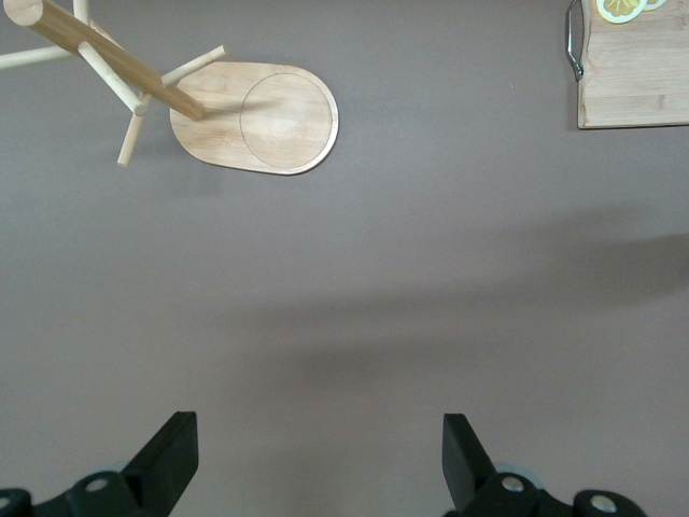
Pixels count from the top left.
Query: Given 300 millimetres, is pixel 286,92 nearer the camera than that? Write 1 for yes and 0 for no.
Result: 0
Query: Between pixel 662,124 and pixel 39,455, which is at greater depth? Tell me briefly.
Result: Measured from the camera, the farther of pixel 662,124 and pixel 39,455 is pixel 39,455.
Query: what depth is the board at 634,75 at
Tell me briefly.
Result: The depth of the board at 634,75 is 517 millimetres.
